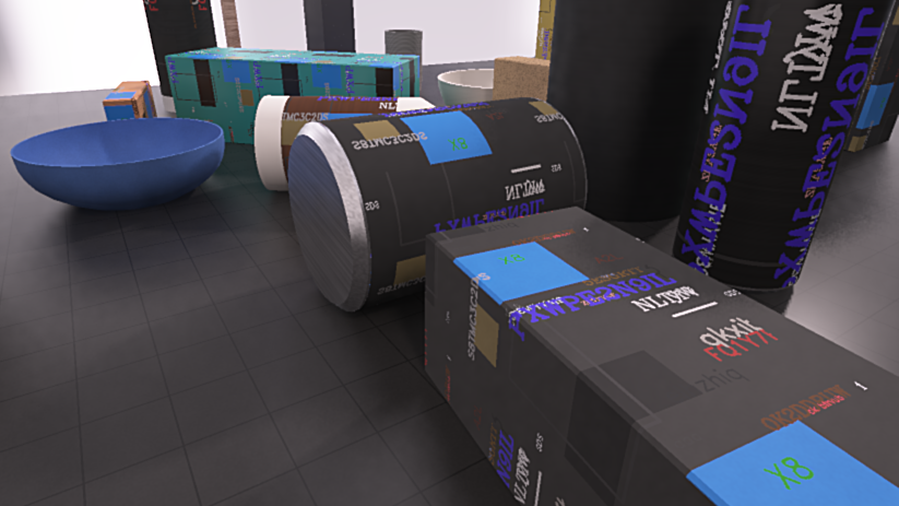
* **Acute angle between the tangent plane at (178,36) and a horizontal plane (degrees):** 90
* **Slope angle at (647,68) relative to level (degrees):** 90
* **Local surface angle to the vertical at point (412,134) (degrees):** 64
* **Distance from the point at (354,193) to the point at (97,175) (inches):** 7
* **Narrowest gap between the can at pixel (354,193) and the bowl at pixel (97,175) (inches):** 4
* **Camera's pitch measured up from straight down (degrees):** 64
